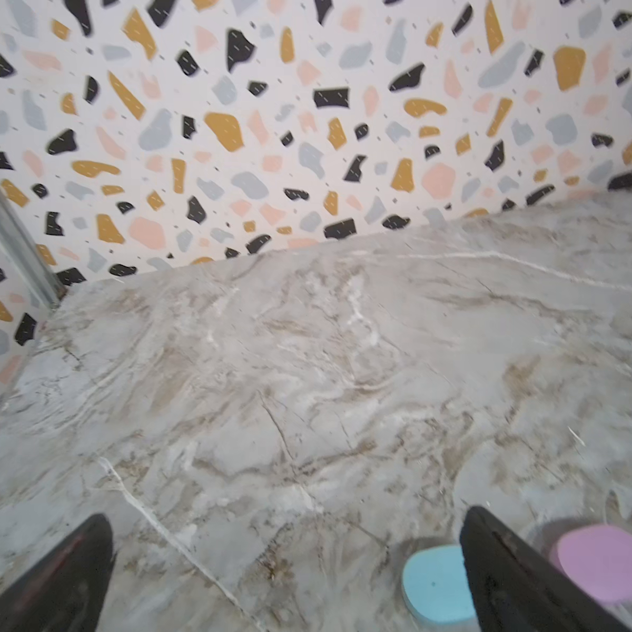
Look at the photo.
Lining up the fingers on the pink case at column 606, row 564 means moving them 223 millimeters to the right and 153 millimeters down.
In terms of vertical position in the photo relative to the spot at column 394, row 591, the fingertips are further up.
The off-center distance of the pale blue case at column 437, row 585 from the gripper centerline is 105 millimeters to the right.
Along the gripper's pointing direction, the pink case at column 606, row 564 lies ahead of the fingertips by 86 millimeters.
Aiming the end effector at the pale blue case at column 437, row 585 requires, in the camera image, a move down.
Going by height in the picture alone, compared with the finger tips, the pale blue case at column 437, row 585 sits lower.
